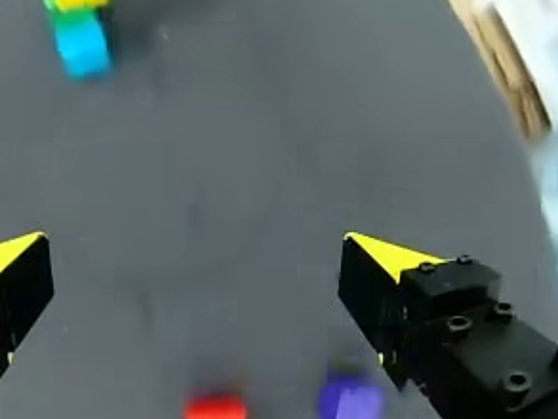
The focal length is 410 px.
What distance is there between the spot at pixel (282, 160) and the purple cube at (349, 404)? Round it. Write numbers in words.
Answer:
sixteen centimetres
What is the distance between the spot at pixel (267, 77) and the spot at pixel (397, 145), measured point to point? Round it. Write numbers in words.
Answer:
eleven centimetres
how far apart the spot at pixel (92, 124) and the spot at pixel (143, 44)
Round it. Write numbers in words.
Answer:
seven centimetres
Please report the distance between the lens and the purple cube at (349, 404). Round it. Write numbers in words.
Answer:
twenty-two centimetres
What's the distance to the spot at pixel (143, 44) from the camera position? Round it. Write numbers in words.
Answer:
twenty-six centimetres
